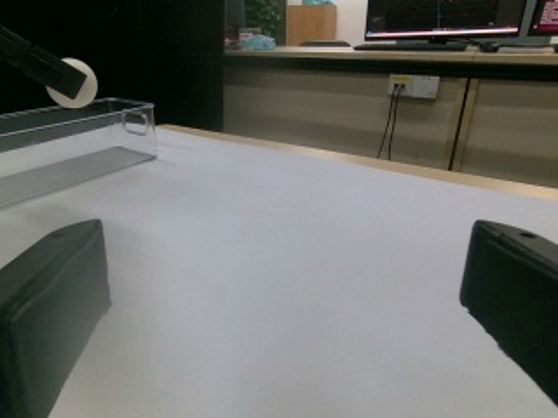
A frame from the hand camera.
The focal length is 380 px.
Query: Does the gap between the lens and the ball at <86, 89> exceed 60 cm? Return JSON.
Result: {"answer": false}
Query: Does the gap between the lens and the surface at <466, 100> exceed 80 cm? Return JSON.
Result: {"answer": true}
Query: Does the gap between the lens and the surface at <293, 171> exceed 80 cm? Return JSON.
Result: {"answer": false}
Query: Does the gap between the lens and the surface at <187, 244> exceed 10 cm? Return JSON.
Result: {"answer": true}
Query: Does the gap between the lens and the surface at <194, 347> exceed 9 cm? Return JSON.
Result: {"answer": true}
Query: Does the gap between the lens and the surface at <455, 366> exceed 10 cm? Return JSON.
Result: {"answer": true}
